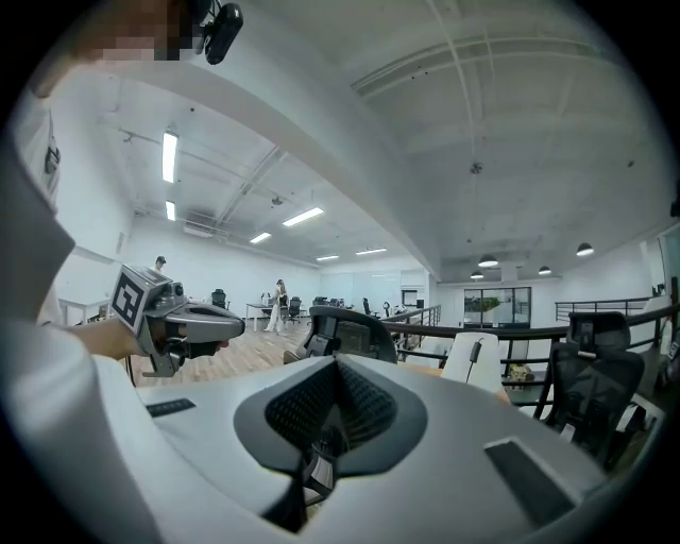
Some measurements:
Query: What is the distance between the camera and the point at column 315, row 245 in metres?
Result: 6.37m or so.
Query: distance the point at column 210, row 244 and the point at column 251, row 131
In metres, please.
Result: 4.63m or so.
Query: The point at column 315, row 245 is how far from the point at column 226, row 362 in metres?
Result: About 5.07m apart.
